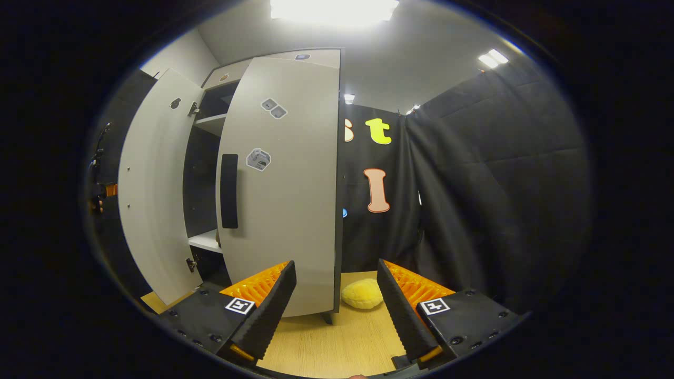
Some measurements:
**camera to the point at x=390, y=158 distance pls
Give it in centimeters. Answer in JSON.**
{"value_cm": 121}

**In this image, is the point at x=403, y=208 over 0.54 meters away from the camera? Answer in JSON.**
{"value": true}

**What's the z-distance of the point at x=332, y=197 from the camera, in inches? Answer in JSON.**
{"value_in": 15}

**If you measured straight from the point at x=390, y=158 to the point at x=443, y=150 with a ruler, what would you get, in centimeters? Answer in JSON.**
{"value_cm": 42}

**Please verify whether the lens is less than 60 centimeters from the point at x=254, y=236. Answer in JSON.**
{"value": true}

